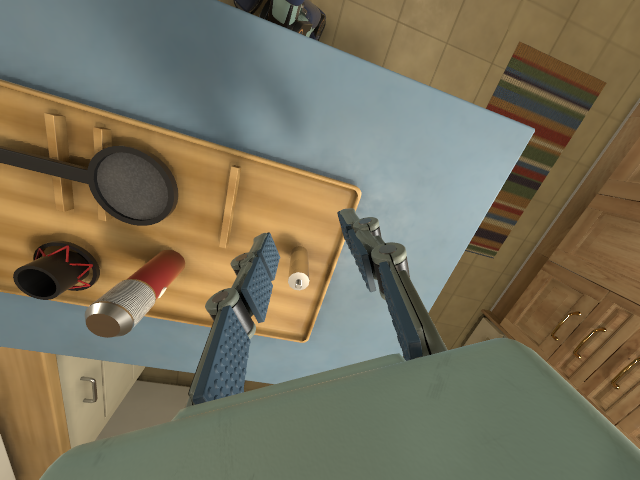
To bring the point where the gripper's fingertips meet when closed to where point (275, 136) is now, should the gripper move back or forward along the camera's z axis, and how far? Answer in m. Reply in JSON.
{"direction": "forward", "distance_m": 0.147}

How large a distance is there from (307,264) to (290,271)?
31mm

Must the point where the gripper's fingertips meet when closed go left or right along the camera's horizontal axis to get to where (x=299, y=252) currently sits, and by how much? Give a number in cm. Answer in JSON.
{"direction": "left", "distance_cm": 2.2}

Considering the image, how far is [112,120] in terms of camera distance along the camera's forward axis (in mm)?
291

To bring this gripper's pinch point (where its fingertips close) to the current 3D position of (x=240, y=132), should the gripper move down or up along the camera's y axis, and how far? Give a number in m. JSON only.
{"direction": "up", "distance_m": 0.146}

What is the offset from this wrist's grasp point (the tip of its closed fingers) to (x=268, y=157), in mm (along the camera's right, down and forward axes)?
(-63, -118, 156)

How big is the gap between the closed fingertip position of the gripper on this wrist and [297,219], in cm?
19.3

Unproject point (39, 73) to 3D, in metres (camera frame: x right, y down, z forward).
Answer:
(-0.324, -0.193, 0.274)

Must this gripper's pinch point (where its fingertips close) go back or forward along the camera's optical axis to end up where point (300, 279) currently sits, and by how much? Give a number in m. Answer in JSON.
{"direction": "forward", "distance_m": 0.137}

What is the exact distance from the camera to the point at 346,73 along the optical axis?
294mm

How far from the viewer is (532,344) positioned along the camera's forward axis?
4.138ft

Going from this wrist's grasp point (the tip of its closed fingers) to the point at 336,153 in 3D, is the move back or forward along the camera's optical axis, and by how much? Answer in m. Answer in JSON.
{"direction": "forward", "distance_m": 0.160}

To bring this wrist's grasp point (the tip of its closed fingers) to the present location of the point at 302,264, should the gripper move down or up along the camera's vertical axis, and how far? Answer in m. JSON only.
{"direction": "down", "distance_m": 0.029}

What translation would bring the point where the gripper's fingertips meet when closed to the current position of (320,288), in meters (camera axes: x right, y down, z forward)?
(0.009, 0.079, 0.239)

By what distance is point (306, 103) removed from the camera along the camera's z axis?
0.304 m

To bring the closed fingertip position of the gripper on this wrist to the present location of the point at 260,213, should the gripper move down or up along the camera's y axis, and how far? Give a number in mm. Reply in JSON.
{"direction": "up", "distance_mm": 44}

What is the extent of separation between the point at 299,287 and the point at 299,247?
88mm

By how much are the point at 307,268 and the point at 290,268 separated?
0.076ft

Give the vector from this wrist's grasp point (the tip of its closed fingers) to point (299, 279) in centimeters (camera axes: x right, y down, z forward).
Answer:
(-1.8, 4.6, 13.6)

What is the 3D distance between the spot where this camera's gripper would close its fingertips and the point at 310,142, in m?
0.205
